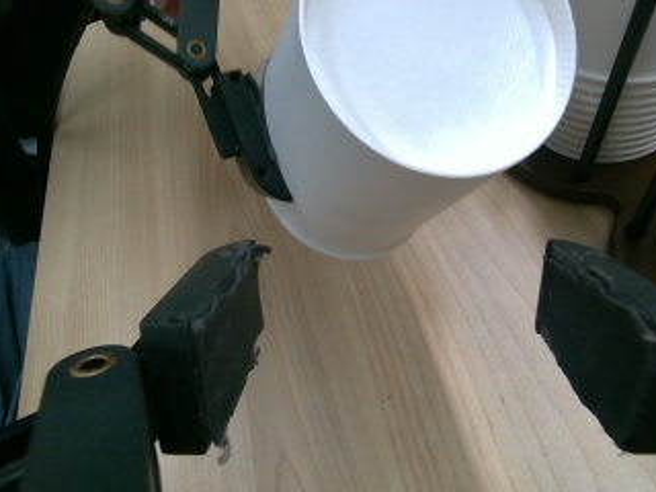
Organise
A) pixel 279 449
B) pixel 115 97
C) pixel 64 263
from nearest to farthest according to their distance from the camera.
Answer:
pixel 279 449 < pixel 64 263 < pixel 115 97

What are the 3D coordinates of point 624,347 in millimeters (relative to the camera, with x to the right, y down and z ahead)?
(48, 17, 68)

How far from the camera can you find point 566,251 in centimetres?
9.1

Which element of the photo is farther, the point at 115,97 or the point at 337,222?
the point at 115,97

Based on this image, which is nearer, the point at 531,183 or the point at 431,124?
the point at 431,124

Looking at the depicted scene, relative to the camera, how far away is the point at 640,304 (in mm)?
68

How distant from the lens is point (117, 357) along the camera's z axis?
0.223 feet

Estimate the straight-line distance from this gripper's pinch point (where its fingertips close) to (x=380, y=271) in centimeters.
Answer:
11.3

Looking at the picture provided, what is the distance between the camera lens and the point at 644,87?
6.75 inches

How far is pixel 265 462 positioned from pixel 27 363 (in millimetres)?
148

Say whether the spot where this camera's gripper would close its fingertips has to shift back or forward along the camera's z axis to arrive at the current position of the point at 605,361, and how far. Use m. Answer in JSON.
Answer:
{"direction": "back", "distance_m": 0.038}

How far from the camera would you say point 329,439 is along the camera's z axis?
188 millimetres

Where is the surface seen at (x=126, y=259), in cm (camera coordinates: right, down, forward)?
(-11.8, 0.8, 27.2)

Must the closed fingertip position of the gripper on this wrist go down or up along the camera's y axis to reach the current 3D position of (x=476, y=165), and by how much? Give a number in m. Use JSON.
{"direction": "up", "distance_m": 0.026}

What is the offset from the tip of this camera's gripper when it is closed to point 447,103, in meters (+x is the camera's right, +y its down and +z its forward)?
(0.011, -0.041, -0.006)

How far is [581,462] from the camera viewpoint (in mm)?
159

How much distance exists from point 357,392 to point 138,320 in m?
0.13

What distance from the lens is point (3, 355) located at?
0.25 m

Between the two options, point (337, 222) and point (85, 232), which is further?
point (85, 232)

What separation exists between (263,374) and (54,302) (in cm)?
14.1

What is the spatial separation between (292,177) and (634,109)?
154mm

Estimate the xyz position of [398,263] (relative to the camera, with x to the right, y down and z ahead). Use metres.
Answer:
(0.036, 0.009, 0.224)

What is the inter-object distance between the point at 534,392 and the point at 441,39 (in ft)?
0.47

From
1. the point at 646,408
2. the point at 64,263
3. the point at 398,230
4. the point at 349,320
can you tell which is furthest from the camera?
the point at 64,263

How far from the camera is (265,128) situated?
0.478 feet

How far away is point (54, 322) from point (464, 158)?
0.814ft

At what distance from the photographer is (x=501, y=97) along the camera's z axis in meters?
0.11
